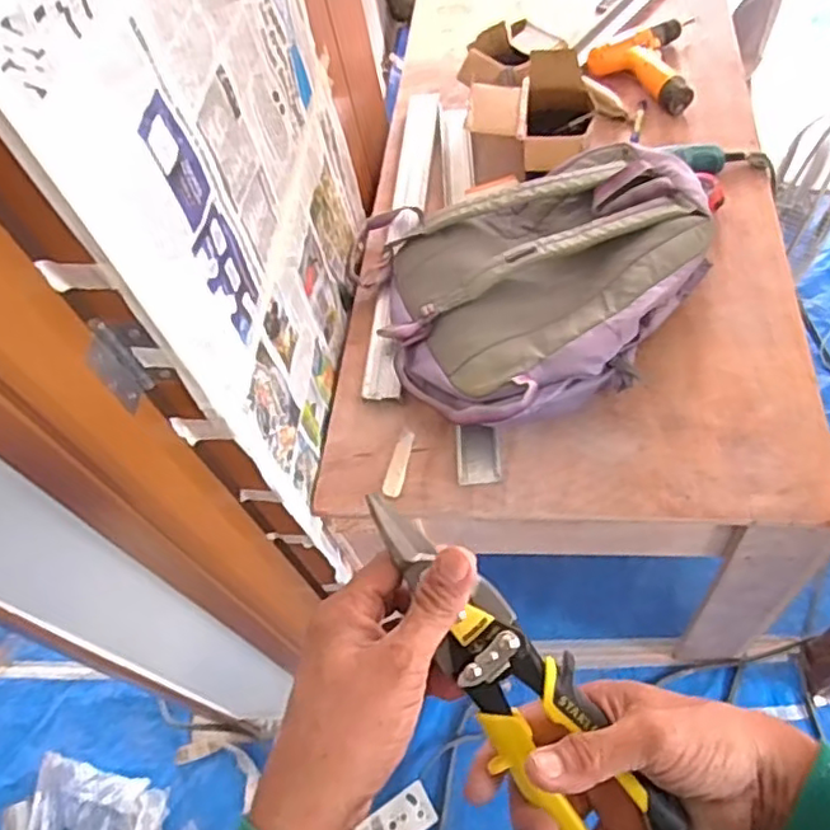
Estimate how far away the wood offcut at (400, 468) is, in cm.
87.1
